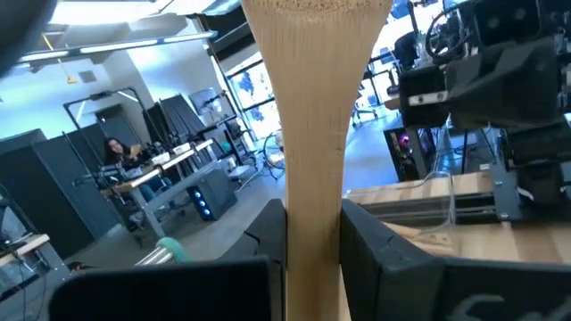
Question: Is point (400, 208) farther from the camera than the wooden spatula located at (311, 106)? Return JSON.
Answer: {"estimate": true}

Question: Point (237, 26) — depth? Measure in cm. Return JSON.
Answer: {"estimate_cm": 486.3}

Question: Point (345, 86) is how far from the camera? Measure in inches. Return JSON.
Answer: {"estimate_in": 3.5}

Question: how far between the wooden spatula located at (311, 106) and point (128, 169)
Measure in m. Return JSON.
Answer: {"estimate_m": 3.713}

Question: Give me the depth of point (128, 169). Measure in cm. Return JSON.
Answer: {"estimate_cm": 331.6}

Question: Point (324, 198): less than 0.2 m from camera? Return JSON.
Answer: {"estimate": true}

